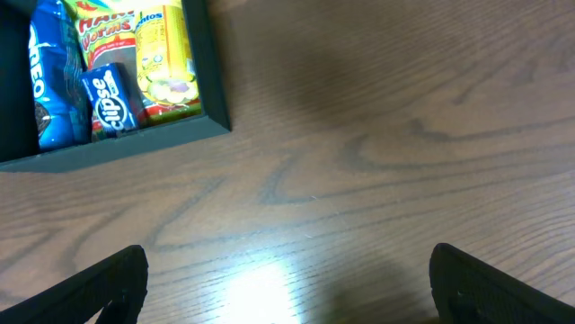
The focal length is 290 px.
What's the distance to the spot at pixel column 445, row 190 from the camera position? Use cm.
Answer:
29.8
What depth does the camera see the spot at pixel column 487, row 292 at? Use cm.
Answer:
6.6
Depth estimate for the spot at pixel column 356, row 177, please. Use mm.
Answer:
305
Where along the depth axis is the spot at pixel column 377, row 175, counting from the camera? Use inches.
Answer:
12.0
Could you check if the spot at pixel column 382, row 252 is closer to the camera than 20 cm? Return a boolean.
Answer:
False
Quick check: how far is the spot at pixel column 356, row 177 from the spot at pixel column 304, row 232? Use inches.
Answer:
3.1
